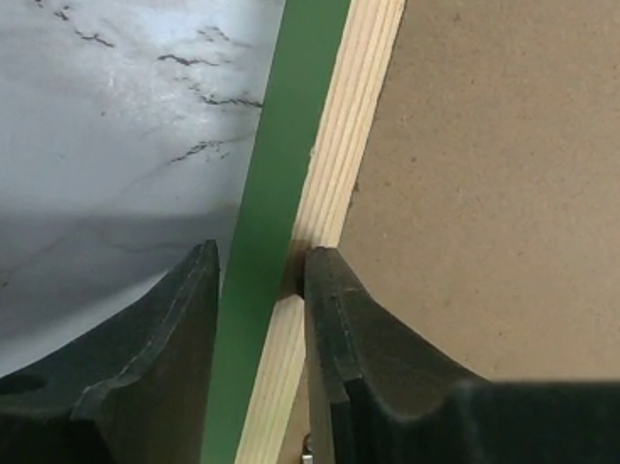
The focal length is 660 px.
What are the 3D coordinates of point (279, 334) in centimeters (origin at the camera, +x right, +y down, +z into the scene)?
(-0.7, 2.5, 16.2)

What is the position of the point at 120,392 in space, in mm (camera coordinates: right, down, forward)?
(-19, 16, 68)

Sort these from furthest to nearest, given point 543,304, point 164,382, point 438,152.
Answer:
point 543,304 → point 438,152 → point 164,382

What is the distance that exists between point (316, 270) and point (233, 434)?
0.234ft

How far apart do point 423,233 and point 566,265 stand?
5.9cm

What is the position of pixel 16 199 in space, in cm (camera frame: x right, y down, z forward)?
(-5.5, -0.6, 12.3)

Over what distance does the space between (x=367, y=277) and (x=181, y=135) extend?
81 millimetres

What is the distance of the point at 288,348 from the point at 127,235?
0.050 metres

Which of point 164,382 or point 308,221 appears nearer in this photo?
point 164,382

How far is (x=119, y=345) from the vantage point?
8.9 centimetres

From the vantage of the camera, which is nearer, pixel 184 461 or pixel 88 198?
pixel 184 461

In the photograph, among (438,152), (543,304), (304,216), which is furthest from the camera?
(543,304)

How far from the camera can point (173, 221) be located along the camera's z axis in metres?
0.147

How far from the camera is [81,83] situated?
0.120m

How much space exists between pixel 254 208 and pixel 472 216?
2.98 inches

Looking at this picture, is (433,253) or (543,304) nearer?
(433,253)

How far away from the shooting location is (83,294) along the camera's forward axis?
14.2 cm

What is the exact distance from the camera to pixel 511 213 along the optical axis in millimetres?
203

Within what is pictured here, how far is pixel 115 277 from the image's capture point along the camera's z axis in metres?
0.145

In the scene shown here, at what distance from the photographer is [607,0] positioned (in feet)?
0.585

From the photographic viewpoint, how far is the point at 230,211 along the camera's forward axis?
157 mm

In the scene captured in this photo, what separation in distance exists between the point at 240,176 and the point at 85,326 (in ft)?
0.157

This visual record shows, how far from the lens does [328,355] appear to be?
8.9 cm
